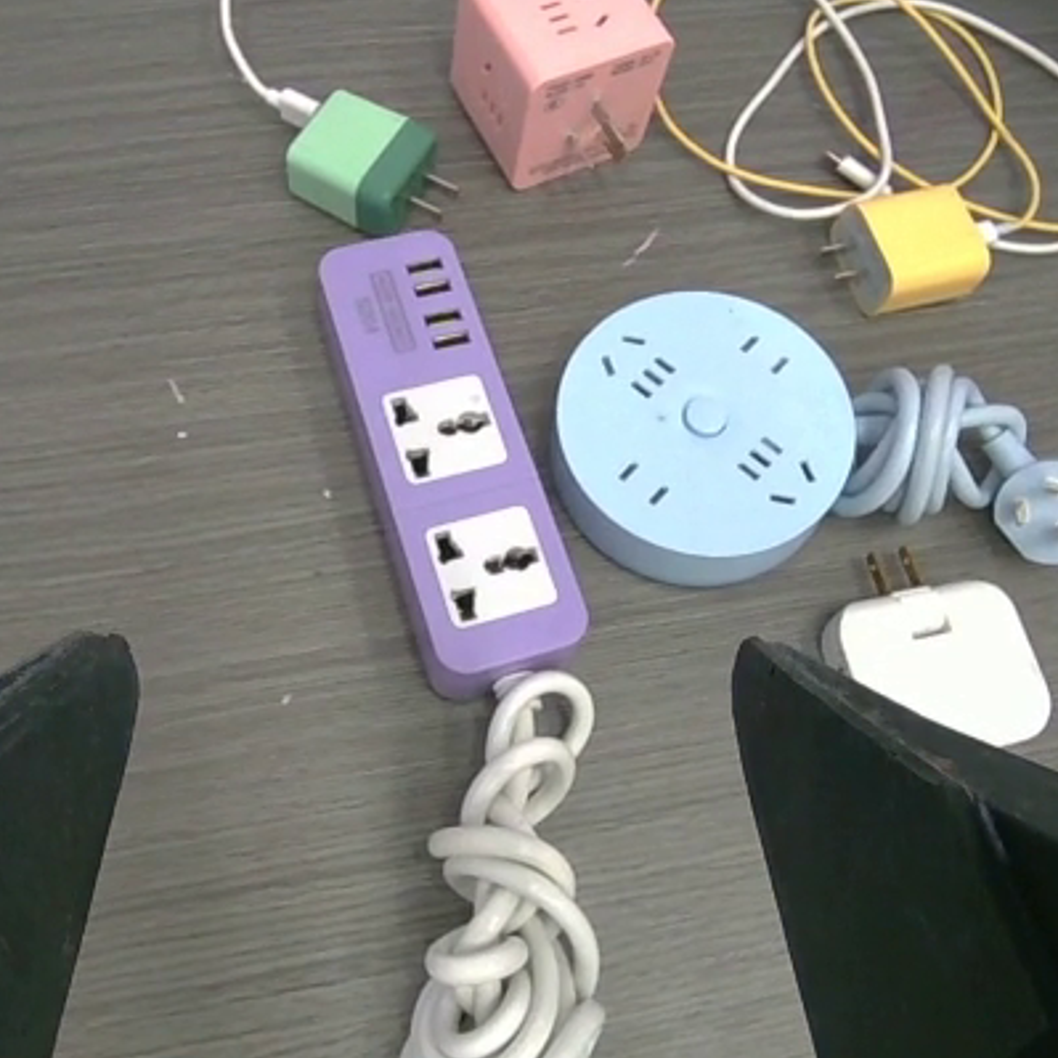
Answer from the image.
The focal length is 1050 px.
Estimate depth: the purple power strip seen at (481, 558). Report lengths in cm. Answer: 32.2
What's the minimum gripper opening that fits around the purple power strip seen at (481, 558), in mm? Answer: 51
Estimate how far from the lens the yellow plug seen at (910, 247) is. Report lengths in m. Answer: 0.384
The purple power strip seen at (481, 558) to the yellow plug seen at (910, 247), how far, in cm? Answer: 20.6
